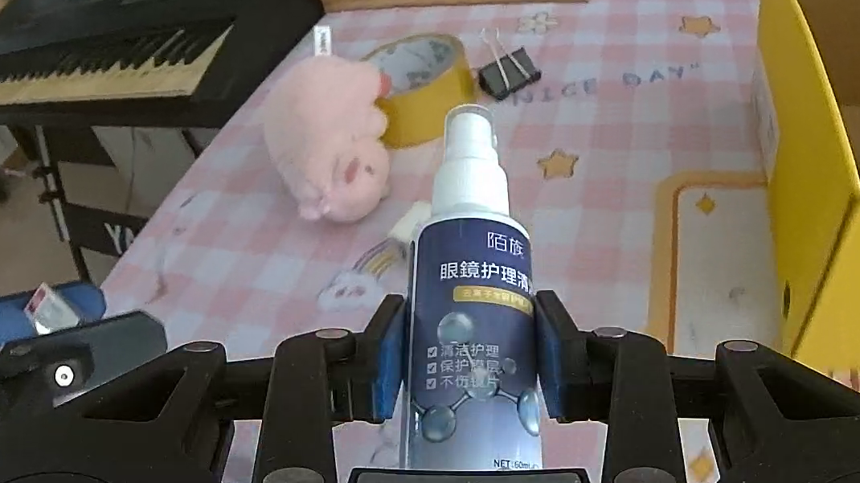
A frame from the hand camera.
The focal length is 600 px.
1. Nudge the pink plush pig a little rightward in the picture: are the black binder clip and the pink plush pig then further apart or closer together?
Closer together
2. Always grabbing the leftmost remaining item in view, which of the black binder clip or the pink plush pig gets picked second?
The black binder clip
